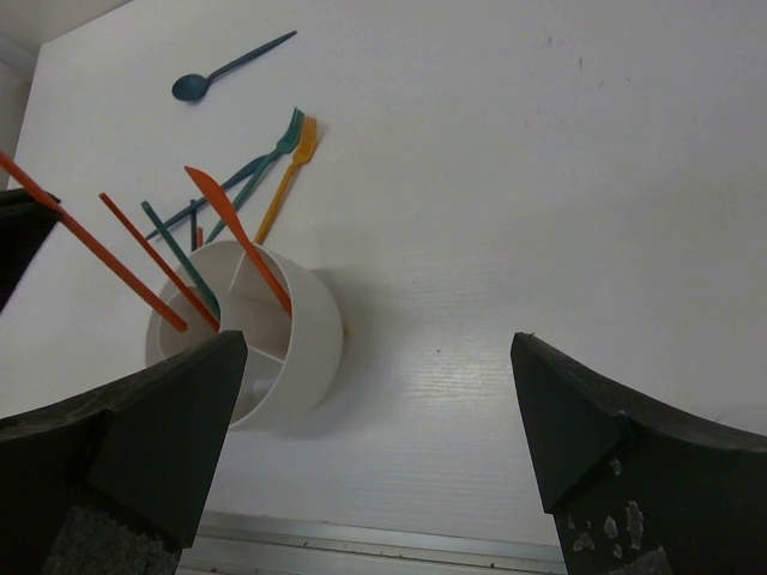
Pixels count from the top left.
Between the holder at pixel x=314, y=342 and the orange knife at pixel x=241, y=240, which lies closer to the gripper fingers?
Answer:
holder
how far r the fingers from the teal fork at pixel x=258, y=168
[cm] Digits only.
Answer:
40.3
In a straight line, how far is the orange fork at pixel x=289, y=174 from the fingertips in cm? Digits only.
Answer:
37.1
